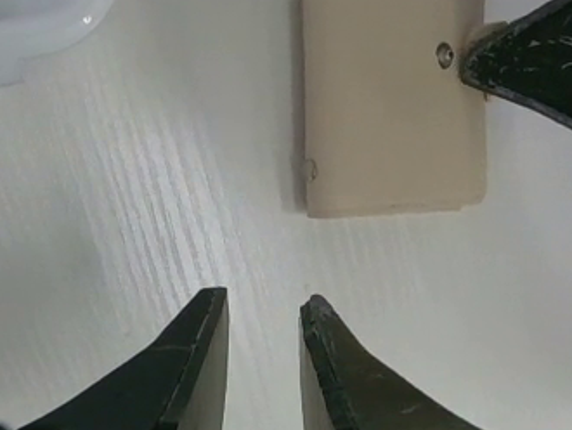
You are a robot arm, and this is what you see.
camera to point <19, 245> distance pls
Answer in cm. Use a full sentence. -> From the viewpoint of this photo, point <19, 245> is 17.9 centimeters away.
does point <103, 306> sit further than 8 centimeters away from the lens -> yes
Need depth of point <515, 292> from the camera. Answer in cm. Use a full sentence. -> Point <515, 292> has a depth from the camera of 28.5 centimeters.
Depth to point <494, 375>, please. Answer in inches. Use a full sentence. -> Relative to the camera, point <494, 375> sits at a depth of 11.1 inches.
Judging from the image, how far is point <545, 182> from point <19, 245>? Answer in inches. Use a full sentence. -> In the real scene, point <545, 182> and point <19, 245> are separated by 8.4 inches, point to point.
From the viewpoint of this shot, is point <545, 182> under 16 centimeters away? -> no
